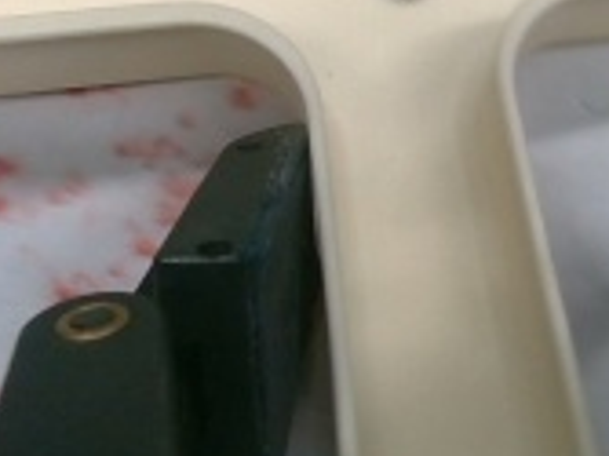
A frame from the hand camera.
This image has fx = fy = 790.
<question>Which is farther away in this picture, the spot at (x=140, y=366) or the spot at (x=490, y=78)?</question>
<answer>the spot at (x=490, y=78)</answer>
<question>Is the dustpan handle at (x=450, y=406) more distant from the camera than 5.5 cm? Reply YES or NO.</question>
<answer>YES</answer>
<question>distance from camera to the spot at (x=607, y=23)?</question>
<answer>approximately 11.1 cm</answer>
